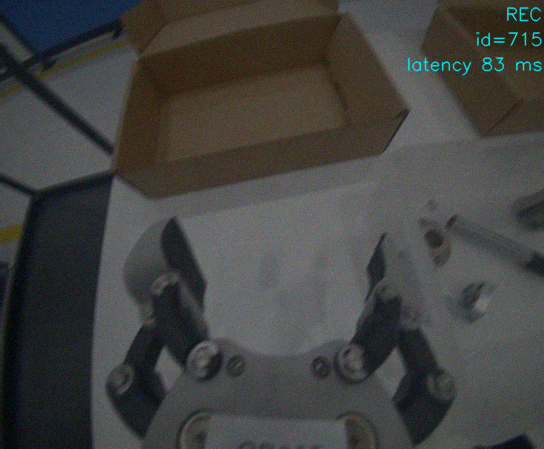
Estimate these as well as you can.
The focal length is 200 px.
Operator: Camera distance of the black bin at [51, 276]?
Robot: about 0.399 m
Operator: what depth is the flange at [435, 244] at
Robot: about 0.209 m
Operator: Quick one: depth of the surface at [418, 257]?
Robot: about 0.143 m
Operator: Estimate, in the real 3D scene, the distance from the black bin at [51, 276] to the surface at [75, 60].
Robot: about 1.700 m
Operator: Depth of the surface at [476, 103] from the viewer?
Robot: about 0.250 m
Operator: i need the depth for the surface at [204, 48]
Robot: about 0.284 m
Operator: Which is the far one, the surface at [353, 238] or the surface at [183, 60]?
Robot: the surface at [183, 60]
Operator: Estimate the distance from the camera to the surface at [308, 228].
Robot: about 0.244 m
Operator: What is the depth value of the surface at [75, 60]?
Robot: about 1.235 m
